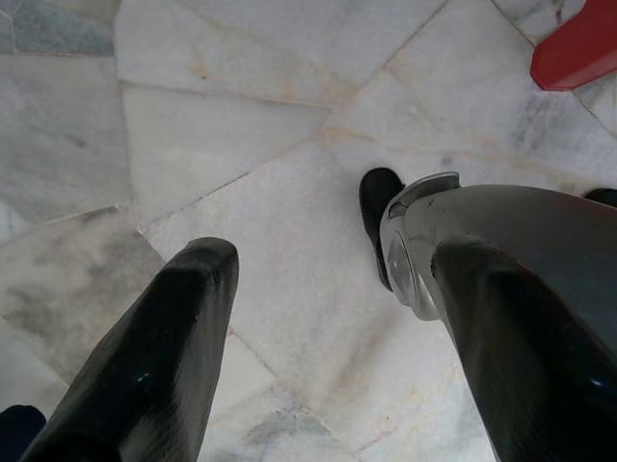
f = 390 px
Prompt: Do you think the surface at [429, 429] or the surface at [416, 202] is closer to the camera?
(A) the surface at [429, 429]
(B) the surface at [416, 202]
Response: B

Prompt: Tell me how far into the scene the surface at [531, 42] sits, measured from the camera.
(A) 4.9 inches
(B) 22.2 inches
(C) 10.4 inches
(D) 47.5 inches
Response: B

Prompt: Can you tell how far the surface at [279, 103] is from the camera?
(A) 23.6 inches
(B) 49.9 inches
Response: A

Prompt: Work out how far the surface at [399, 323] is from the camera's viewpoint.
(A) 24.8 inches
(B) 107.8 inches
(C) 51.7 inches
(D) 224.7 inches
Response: A

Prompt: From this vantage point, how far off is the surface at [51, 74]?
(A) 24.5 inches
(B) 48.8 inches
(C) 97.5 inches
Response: A

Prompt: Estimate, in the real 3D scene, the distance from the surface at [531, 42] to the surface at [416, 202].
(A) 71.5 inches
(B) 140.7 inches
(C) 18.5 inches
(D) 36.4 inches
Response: C

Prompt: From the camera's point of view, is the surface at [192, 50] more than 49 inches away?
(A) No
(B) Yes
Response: A

